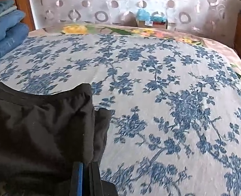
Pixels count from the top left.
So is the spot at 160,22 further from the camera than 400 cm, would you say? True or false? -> false
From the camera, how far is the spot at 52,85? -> 31.2 cm
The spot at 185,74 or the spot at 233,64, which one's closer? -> the spot at 185,74
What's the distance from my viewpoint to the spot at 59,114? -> 17.3 cm
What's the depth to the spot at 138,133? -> 22.8 cm
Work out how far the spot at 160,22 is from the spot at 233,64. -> 95.1 cm
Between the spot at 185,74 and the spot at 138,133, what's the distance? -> 18.1 cm
